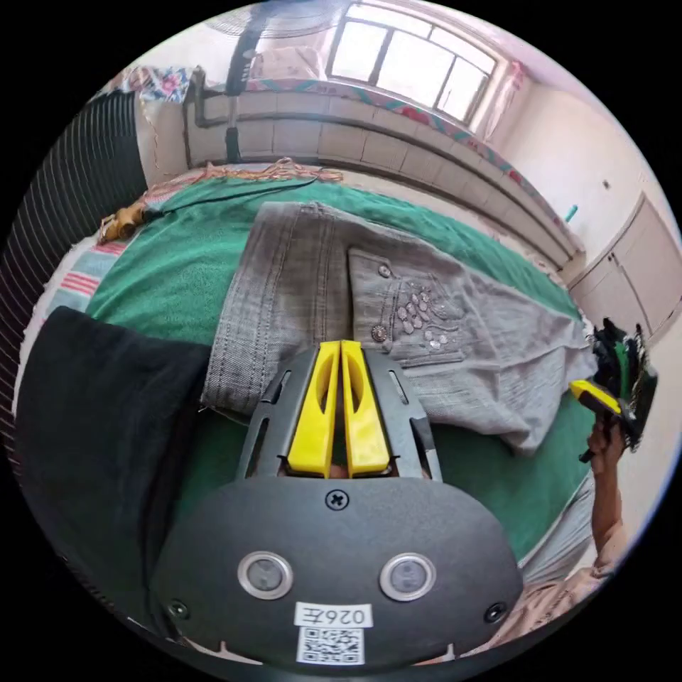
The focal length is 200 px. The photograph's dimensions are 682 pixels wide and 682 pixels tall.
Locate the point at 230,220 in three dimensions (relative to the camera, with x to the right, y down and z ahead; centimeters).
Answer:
(-20.9, -23.6, 29.6)

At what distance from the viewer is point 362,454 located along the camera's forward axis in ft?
0.213

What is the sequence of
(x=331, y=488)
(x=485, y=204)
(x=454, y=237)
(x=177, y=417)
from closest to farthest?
(x=331, y=488)
(x=177, y=417)
(x=454, y=237)
(x=485, y=204)

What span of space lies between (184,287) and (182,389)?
173 mm

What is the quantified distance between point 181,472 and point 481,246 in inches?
28.66

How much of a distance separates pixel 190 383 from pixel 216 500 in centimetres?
12.5

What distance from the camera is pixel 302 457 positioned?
0.063m

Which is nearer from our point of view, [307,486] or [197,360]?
[307,486]

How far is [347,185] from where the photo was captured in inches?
18.04

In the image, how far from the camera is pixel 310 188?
38.0 centimetres

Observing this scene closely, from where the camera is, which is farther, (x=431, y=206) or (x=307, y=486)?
(x=431, y=206)

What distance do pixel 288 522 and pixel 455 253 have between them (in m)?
0.523

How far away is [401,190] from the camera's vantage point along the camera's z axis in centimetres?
54.9

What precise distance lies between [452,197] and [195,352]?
5.229ft

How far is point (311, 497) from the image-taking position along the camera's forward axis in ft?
0.152

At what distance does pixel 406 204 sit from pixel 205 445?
0.616m

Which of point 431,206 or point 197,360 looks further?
point 431,206

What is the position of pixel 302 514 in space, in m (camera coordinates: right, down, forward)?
(-0.011, 0.045, 0.042)

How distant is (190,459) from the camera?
133 millimetres

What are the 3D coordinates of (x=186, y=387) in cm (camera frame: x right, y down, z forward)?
(-12.5, 3.3, 13.0)

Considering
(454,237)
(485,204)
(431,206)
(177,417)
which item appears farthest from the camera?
(485,204)

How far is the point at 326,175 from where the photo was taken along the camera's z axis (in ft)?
1.512

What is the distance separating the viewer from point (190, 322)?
0.663 ft
